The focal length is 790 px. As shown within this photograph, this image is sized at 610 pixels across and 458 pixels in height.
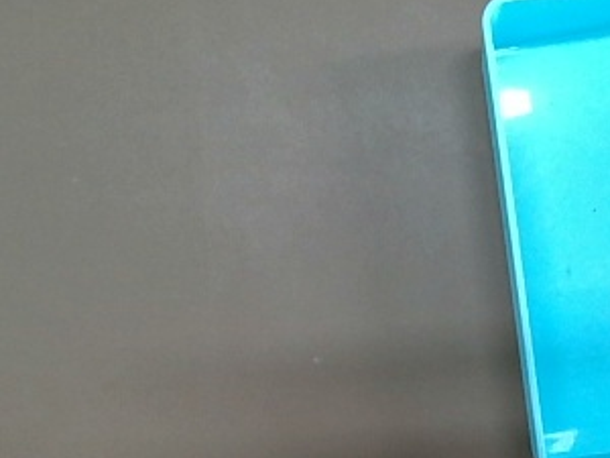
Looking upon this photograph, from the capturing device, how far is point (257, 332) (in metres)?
0.58

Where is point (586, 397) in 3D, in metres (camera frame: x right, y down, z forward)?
(0.206, 0.123, 0.551)

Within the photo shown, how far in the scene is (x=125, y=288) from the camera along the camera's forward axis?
589mm

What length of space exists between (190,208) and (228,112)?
0.07 meters

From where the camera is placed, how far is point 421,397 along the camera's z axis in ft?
1.85

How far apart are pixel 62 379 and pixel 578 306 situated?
385 mm

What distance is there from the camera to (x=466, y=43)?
1.826 ft

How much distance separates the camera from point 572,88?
548 mm

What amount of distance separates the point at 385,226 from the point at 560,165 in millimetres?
131

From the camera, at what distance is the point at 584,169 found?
0.55 meters

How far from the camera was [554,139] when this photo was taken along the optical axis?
1.805 feet

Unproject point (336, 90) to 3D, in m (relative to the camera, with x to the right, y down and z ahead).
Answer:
(0.023, -0.096, 0.568)

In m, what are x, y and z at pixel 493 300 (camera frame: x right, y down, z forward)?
(0.136, 0.051, 0.557)

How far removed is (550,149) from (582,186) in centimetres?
3.5

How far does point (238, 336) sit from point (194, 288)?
48 mm

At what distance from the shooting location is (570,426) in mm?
553

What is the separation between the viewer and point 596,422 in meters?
0.55

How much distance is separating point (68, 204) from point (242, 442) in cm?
21.5
